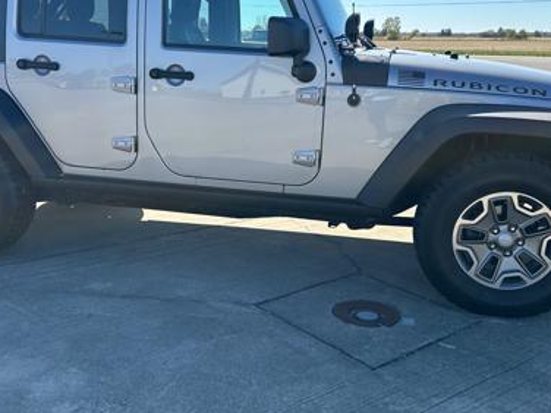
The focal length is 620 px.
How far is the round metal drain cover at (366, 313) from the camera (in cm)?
360.5
